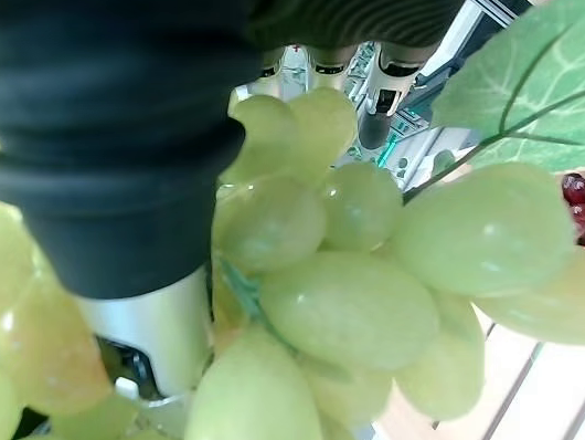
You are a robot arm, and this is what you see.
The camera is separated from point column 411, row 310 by 2.9 in.
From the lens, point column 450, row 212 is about 3.0 in away.
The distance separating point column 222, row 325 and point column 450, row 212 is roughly 2.2 in.
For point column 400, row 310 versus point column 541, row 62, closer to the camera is point column 400, row 310.
